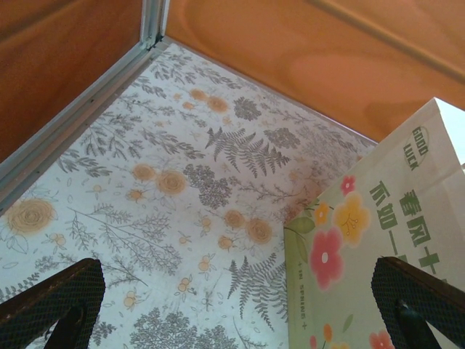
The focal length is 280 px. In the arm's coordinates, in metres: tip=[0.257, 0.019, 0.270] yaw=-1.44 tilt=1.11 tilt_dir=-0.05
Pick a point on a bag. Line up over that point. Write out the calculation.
Bag: pixel (397, 205)
Going straight down, the gripper lands at: (153, 340)
Gap right in the picture ≈ 0.158 m
Gap up in the picture ≈ 0.084 m
Picture right, in the arm's axes = (cos(yaw), sin(yaw)) = (cos(-1.44), sin(-1.44)) = (0.130, -0.991)
Picture up, in the arm's axes = (-sin(yaw), cos(yaw)) = (0.991, 0.130)
Move = gap right · picture right + gap up · picture up = 0.158 · (0.130, -0.991) + 0.084 · (0.991, 0.130) = (0.104, -0.146) m
New position = tip + move = (0.257, 0.019) + (0.104, -0.146) = (0.361, -0.127) m
Distance to move = √(0.104² + (-0.146)²) = 0.179 m
Lined up already (within 0.02 m)? 0.179 ≥ 0.02, so no
